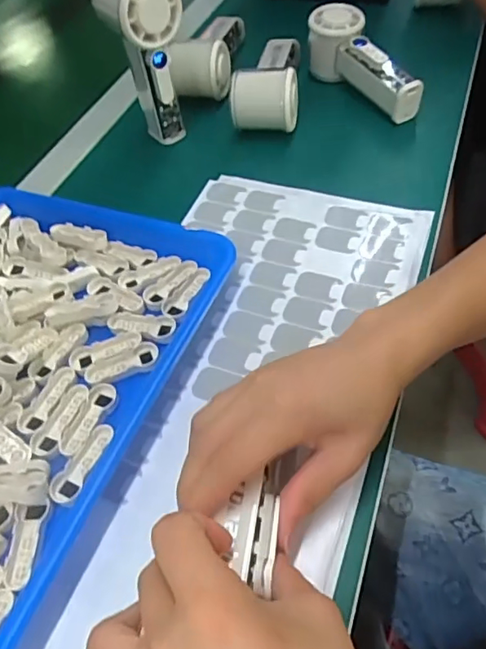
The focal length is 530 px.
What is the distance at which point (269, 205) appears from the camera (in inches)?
17.77

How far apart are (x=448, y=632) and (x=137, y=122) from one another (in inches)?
21.19

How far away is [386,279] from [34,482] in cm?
27.3

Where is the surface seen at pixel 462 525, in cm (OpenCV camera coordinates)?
(18.3, 16.6, 43.7)

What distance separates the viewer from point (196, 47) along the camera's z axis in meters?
0.53

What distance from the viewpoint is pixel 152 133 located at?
1.717ft

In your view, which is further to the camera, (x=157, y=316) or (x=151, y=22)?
(x=151, y=22)

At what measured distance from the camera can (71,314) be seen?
0.38m

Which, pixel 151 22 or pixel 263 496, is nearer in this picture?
pixel 263 496

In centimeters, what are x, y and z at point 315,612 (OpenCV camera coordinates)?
(2.9, 11.3, 21.0)

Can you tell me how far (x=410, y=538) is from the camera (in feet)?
1.48

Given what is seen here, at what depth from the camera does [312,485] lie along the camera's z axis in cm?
27.5

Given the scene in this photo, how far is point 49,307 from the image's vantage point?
38.2cm

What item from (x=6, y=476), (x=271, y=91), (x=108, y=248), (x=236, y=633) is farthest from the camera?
(x=271, y=91)

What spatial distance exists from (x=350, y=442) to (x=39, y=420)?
20.0cm

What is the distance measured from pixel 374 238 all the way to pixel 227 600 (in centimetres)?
30.2

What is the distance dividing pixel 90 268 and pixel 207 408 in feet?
0.57

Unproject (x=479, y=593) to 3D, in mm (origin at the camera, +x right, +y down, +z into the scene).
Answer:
(187, 213, 416)

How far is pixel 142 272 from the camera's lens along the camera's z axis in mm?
409

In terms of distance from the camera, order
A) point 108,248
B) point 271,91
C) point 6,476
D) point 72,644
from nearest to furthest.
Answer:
point 72,644 → point 6,476 → point 108,248 → point 271,91

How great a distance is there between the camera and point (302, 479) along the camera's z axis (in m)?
0.28

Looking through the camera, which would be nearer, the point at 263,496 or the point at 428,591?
the point at 263,496

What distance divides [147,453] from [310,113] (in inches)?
14.74
